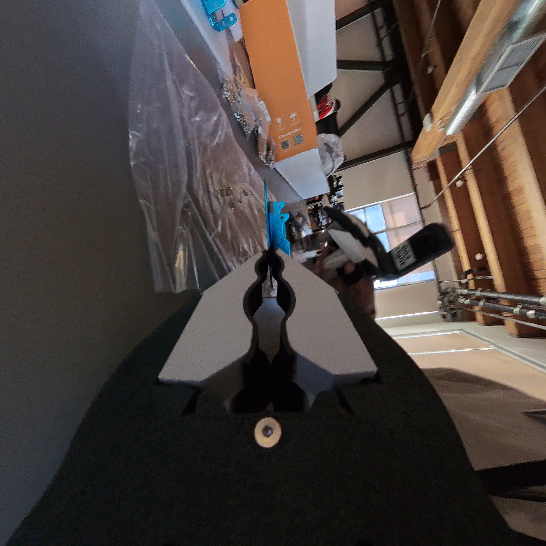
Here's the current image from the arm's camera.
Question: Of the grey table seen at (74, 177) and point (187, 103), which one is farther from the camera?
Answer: Point (187, 103).

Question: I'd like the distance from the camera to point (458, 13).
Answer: 392.5 cm.

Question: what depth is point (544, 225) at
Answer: 279.4 cm.

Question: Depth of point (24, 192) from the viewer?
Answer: 8.0 cm.

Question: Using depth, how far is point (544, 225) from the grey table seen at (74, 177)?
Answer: 436.7 cm.

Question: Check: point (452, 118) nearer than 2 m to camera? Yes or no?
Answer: No.

